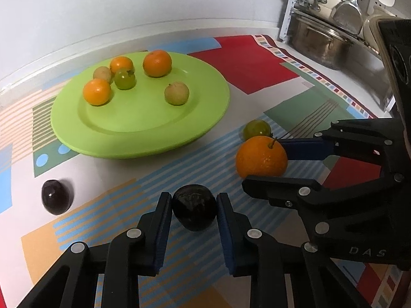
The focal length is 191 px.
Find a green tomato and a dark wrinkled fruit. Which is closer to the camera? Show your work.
Green tomato: pixel (256, 128), depth ≈ 16.9 cm
Dark wrinkled fruit: pixel (194, 211), depth ≈ 10.5 cm
Comparison: 10.5 < 16.9
Answer: dark wrinkled fruit
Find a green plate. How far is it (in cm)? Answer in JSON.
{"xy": [146, 132], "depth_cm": 17.5}
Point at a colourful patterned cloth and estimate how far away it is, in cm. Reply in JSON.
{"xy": [258, 66], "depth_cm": 31.5}
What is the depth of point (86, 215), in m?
0.125
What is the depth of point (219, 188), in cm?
15.1
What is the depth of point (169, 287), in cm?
9.9
